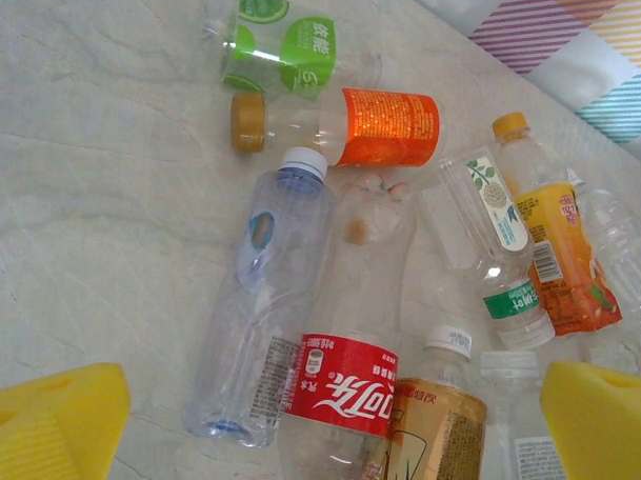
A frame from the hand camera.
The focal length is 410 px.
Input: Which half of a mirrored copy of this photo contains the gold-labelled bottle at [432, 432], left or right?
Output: left
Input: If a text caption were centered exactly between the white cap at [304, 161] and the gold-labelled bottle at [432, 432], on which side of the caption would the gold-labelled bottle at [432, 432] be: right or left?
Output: right
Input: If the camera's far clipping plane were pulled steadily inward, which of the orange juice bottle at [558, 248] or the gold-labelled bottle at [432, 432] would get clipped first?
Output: the orange juice bottle
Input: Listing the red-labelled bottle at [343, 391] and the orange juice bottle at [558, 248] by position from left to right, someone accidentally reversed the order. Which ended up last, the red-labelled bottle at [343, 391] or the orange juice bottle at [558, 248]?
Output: the red-labelled bottle
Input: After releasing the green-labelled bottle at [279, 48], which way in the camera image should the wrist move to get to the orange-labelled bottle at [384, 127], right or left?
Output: right
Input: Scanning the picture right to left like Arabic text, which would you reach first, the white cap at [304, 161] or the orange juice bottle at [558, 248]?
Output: the orange juice bottle
